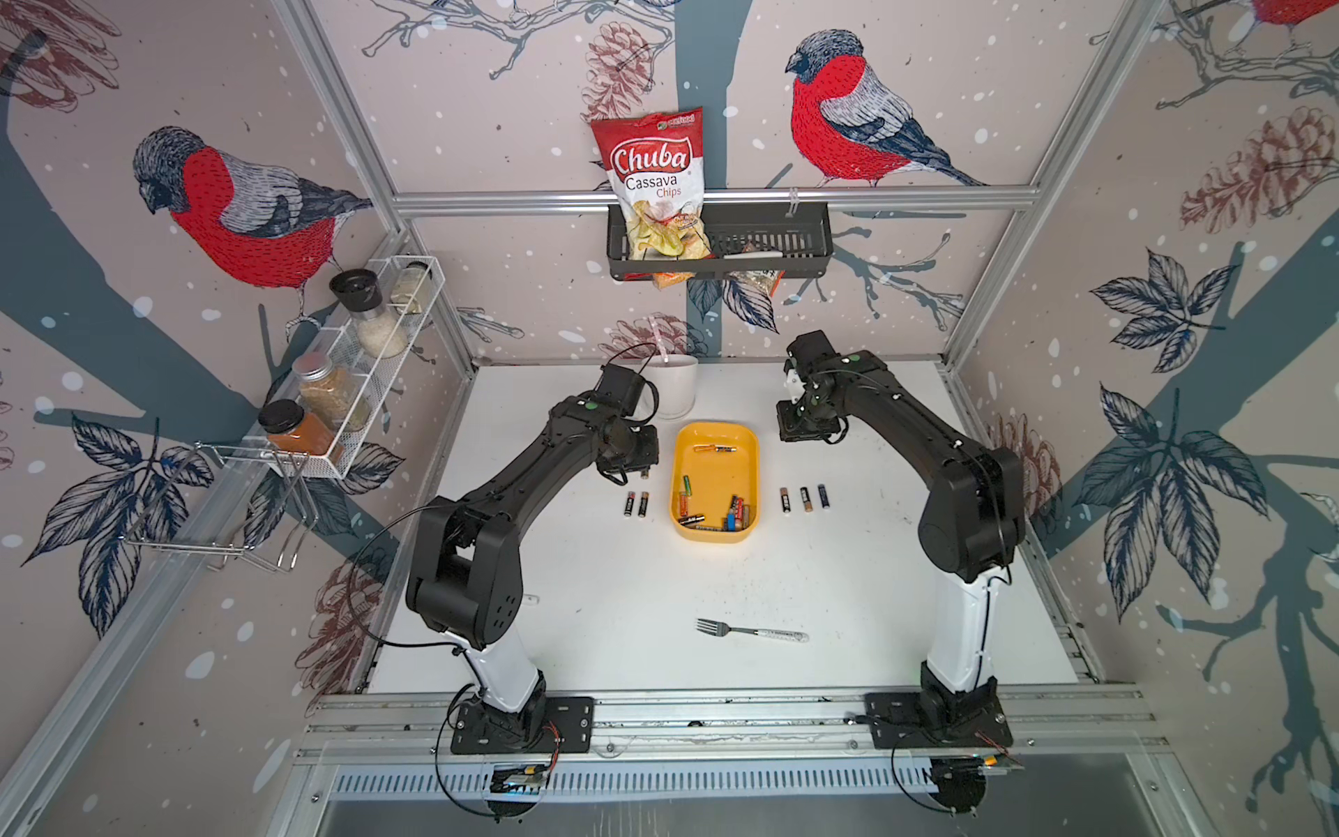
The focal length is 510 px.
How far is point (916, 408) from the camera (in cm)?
61.1
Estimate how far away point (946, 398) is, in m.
1.169
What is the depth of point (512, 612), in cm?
50.4
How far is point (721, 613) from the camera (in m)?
0.859
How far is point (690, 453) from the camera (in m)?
1.065
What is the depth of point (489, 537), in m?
0.462
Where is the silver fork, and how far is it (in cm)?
(719, 628), 83.6 cm
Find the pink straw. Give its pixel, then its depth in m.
(660, 348), 1.099 m
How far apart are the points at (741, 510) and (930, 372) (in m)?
0.620
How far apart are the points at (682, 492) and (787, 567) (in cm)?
23.9
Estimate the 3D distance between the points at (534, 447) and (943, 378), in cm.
103.0
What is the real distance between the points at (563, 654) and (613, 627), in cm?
8.7
